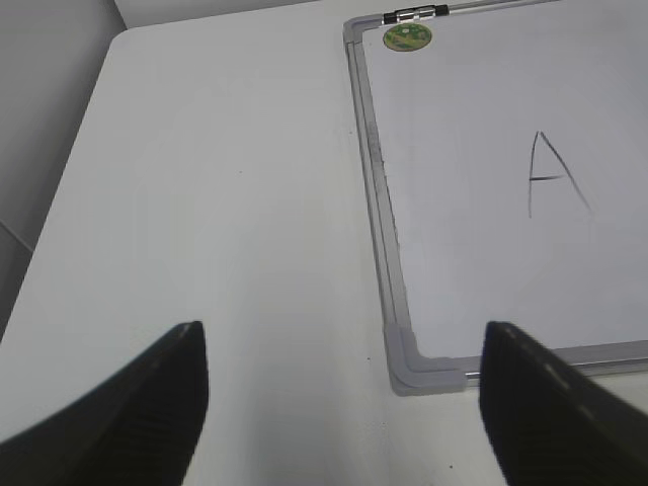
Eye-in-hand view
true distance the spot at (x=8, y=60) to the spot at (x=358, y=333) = 18.2 in
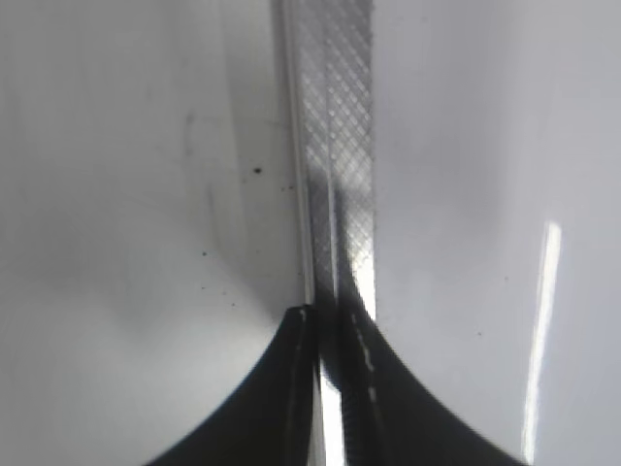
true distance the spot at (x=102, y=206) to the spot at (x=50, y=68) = 1.2 in
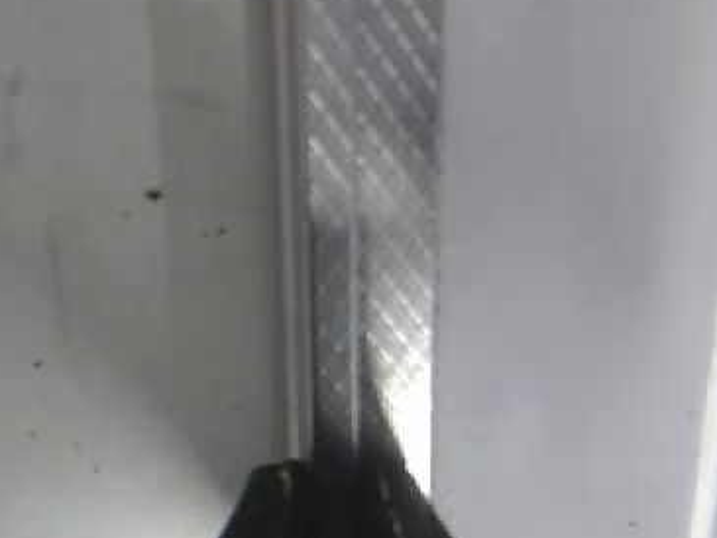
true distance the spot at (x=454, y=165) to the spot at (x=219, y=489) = 2.1 in
